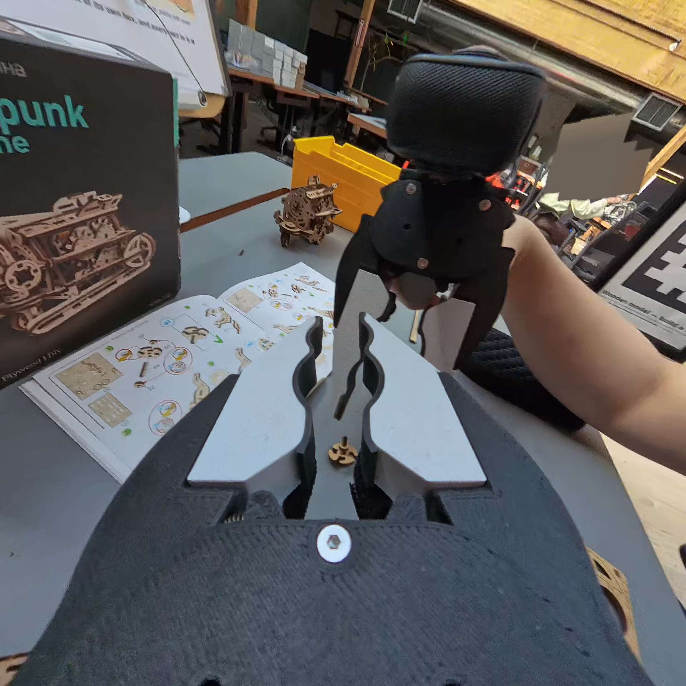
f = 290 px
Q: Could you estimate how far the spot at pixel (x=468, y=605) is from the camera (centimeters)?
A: 4.3 centimeters
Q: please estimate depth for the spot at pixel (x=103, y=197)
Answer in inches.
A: 6.7 inches
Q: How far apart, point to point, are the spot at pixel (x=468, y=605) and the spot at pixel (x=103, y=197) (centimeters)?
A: 24.1 centimeters
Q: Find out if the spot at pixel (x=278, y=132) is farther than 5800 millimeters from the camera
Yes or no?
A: no
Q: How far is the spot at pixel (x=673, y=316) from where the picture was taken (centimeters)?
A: 62.8 centimeters
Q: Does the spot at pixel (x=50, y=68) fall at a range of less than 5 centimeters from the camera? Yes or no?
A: no
